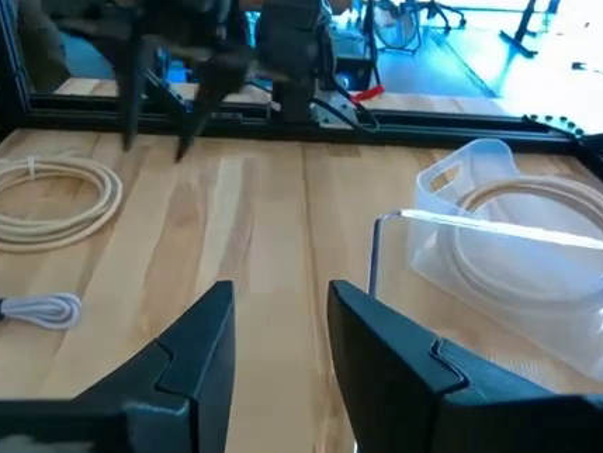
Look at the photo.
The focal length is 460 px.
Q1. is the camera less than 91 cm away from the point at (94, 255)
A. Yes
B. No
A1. A. Yes

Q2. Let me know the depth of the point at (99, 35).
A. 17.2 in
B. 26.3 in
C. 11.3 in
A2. C. 11.3 in

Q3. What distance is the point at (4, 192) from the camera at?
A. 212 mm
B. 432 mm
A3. B. 432 mm

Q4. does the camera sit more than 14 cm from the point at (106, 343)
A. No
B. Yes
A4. B. Yes

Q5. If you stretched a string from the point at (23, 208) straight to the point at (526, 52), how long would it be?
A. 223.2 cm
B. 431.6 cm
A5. B. 431.6 cm

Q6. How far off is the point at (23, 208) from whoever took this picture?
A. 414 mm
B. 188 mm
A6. A. 414 mm

